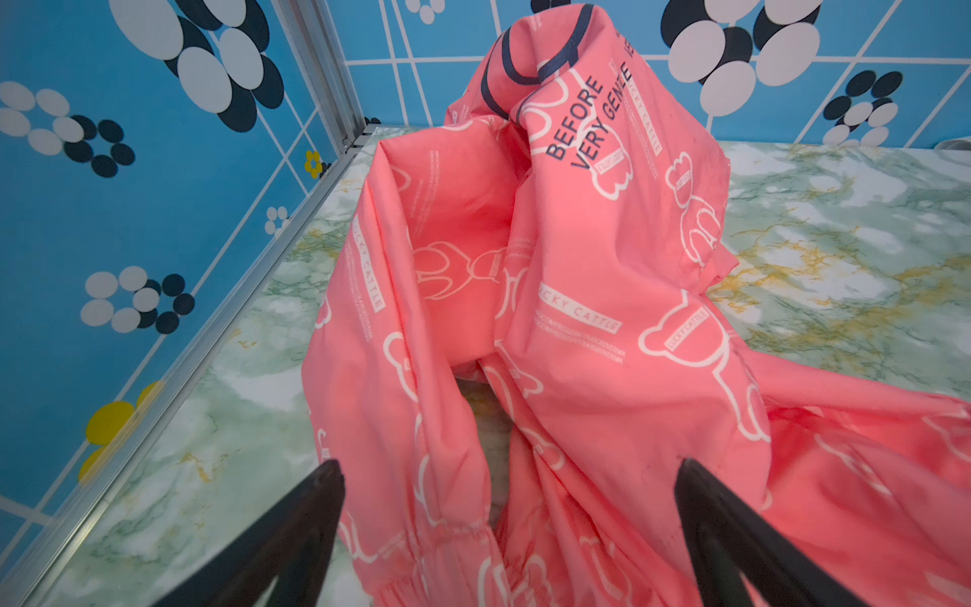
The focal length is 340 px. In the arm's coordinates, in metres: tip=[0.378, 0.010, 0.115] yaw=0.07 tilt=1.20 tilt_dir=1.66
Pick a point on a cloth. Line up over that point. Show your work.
Cloth: pixel (446, 298)
Spot straight below the gripper: (506, 531)
Error right in the picture ~ -0.031 m
Error up in the picture ~ 0.098 m
Picture right, in the arm's axes = (cos(yaw), sin(yaw)) = (cos(0.07), sin(0.07)) = (0.998, 0.070)
Picture up, in the arm's axes = (-sin(yaw), cos(yaw)) = (-0.070, 0.998)
Move = error right * picture right + error up * picture up = -0.031 * (0.998, 0.070) + 0.098 * (-0.070, 0.998) = (-0.038, 0.096) m
Goal = tip + move = (0.378, 0.010) + (-0.038, 0.096) = (0.340, 0.106) m
Length of the move = sqrt((-0.038)**2 + 0.096**2) = 0.103 m
Lined up before moving (within 0.02 m)? 0.103 >= 0.02, so no
